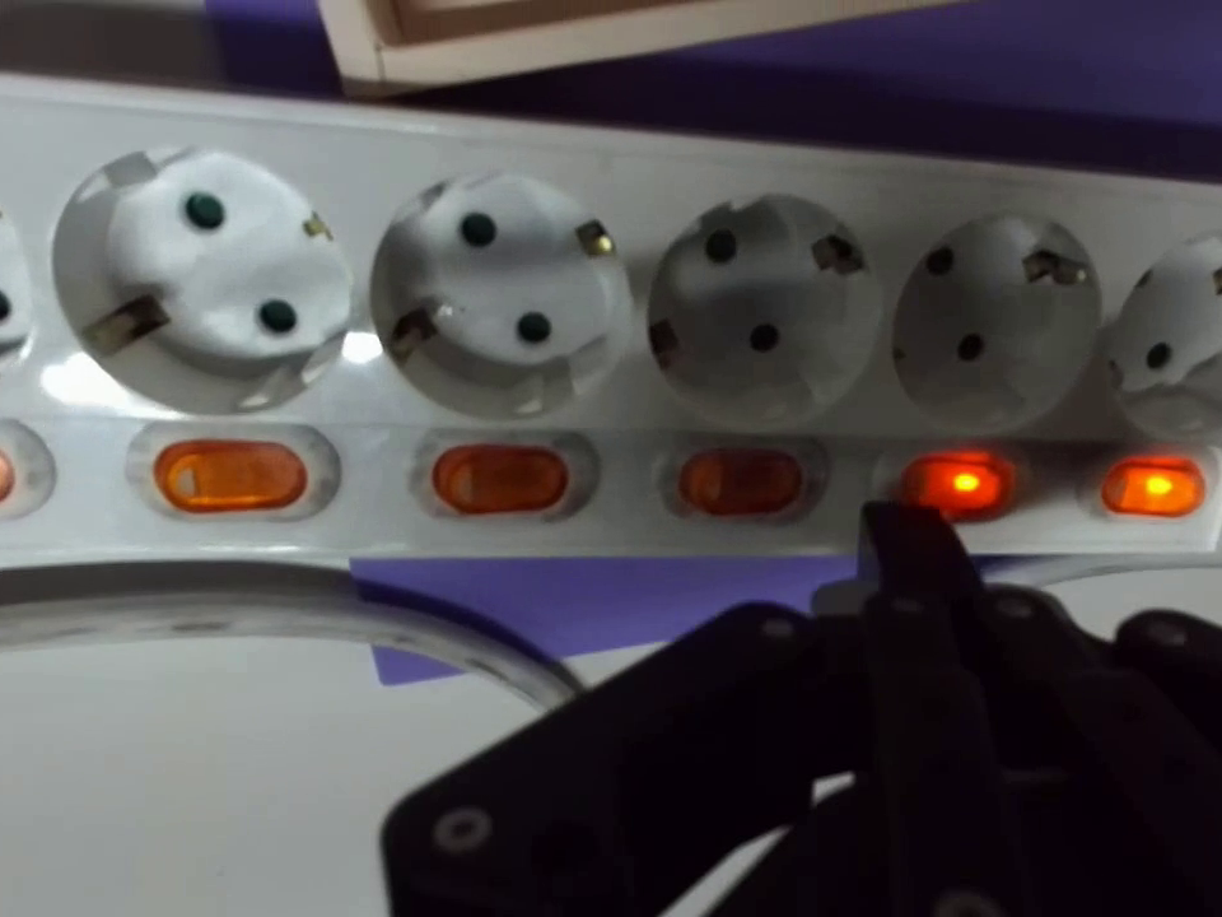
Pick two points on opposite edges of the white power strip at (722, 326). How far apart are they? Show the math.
Actual size ≈ 7.2 cm
Endpoints: (703, 552), (739, 142)
Apparent size = √((739 − 703)² + (552 − 142)²) = 412 px
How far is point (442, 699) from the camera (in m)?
0.213
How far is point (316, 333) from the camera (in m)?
0.156
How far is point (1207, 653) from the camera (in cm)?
11.6
